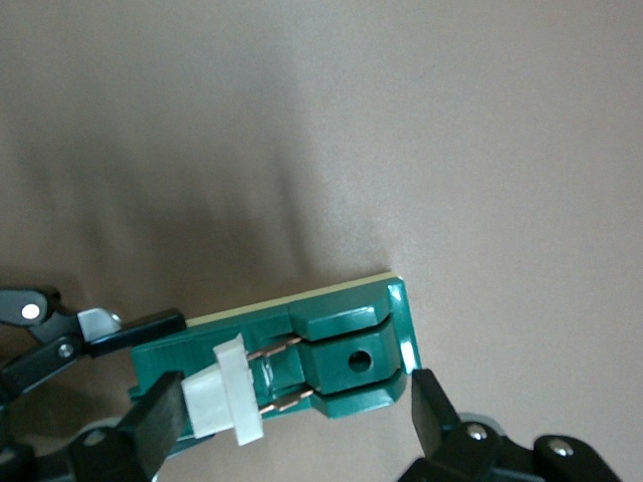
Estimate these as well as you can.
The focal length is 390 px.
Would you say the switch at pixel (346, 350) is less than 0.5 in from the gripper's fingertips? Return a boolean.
False
